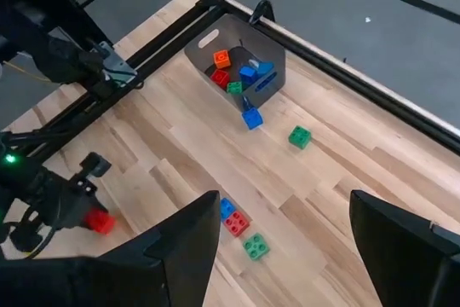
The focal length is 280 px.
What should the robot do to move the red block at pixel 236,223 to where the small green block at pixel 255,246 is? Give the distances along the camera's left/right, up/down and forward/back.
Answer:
3.3 cm right; 3.1 cm down; 2.7 cm back
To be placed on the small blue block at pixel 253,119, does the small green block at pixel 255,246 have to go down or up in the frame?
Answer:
up
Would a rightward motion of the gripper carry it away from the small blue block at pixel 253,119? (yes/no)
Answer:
yes
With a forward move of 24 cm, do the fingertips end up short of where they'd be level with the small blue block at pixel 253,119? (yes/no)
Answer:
yes
